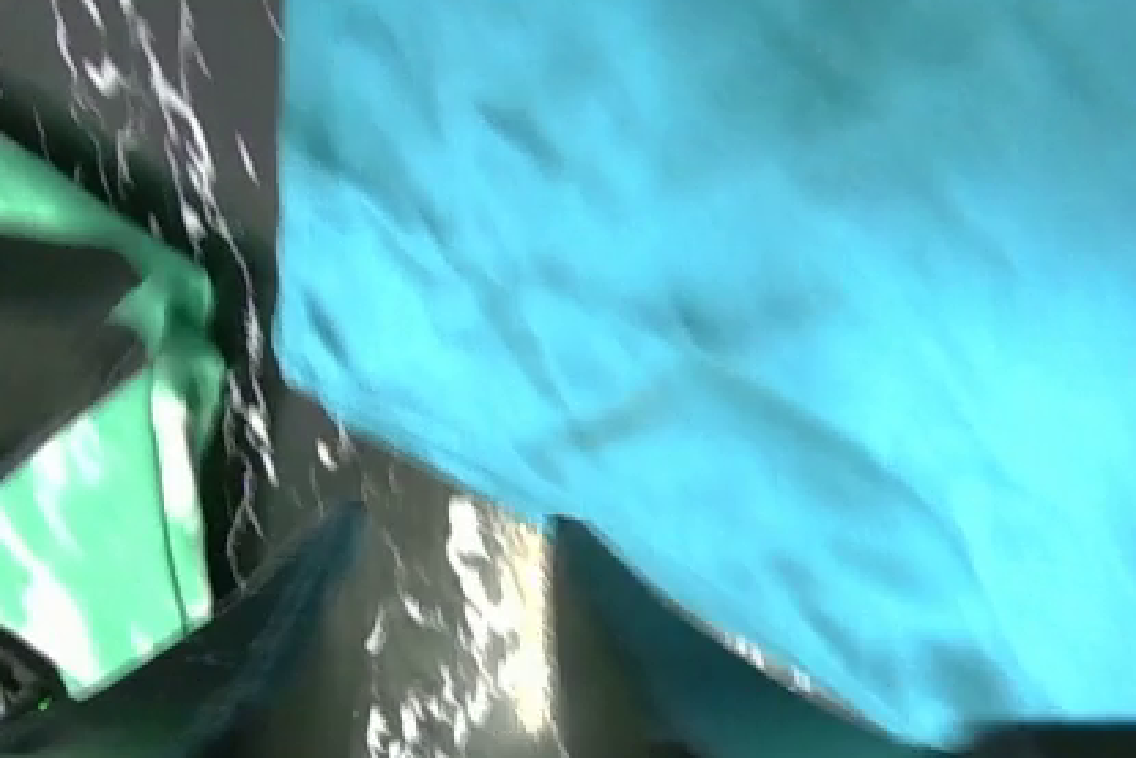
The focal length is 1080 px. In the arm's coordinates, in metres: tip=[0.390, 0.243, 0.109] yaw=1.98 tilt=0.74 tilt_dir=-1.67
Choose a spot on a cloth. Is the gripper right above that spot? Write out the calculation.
Cloth: pixel (806, 113)
Spot straight below the gripper: (753, 295)
Offset right in the image ≈ 0.004 m
Offset up in the image ≈ 0.037 m
Image right, in the arm's axes = (cos(yaw), sin(yaw)) = (cos(1.98), sin(1.98)) = (-0.398, 0.917)
Image up, in the arm's axes = (-sin(yaw), cos(yaw)) = (-0.917, -0.398)
Move = offset right · image right + offset up · image up = 0.004 · (-0.398, 0.917) + 0.037 · (-0.917, -0.398) = (-0.036, -0.011) m
New position = tip + move = (0.390, 0.243) + (-0.036, -0.011) = (0.354, 0.232) m
Distance to move = √((-0.036)² + (-0.011)²) = 0.038 m
Lined up (within 0.02 m)? 0.038 ≥ 0.02, so no
